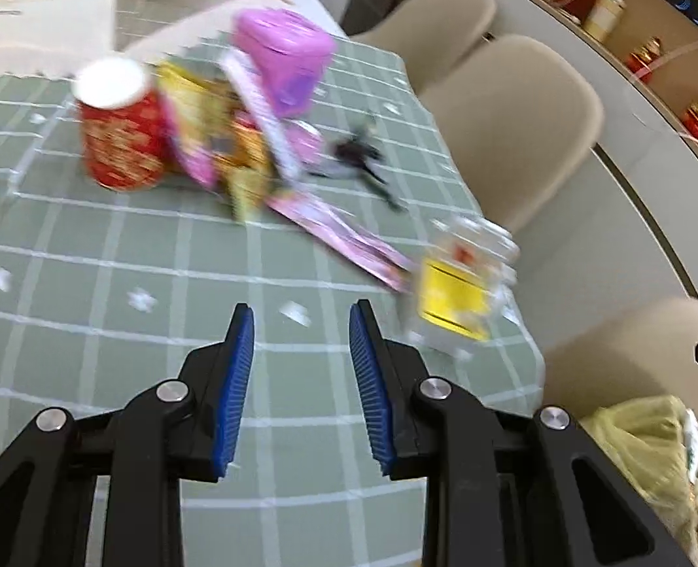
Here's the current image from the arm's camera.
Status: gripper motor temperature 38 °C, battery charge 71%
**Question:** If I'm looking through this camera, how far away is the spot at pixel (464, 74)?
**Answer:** Close to 873 millimeters.

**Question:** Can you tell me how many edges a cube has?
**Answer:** A cube has twelve edges.

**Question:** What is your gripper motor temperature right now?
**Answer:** 38 °C

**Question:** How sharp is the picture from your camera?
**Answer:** The scene is bright, but the table and the things on it look blurry.

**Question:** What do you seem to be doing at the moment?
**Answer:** My open gripper is over a table with assorted items, perhaps about to pick one up.

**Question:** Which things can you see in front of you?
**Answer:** Red canister, colourful packets, purple container, yellow-labelled container, chairs, table

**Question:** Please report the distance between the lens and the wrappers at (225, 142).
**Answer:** I'd say 282 millimeters.

